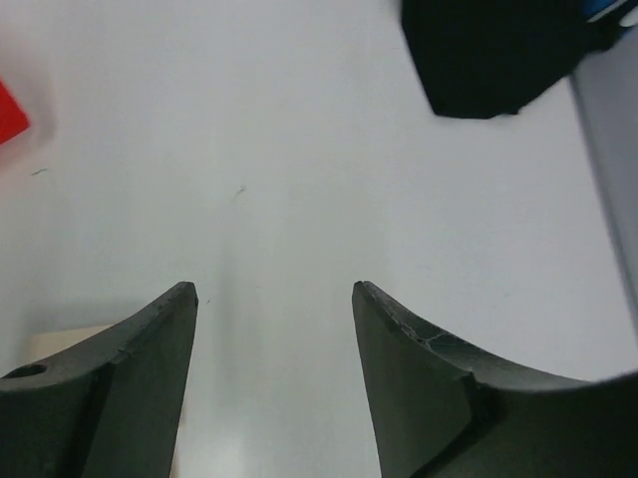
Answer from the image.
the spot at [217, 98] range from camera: 33.6 cm
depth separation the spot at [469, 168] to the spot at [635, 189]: 7.6 cm
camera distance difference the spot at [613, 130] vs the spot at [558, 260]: 10.1 cm
